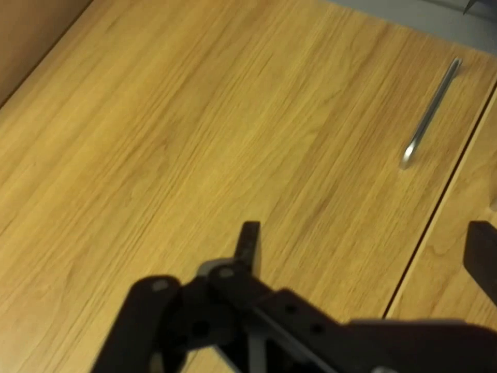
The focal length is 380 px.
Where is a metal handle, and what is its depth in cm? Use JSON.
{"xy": [417, 138], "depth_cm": 30.4}
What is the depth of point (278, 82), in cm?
37.7
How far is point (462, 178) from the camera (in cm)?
31.9
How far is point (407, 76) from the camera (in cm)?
35.7
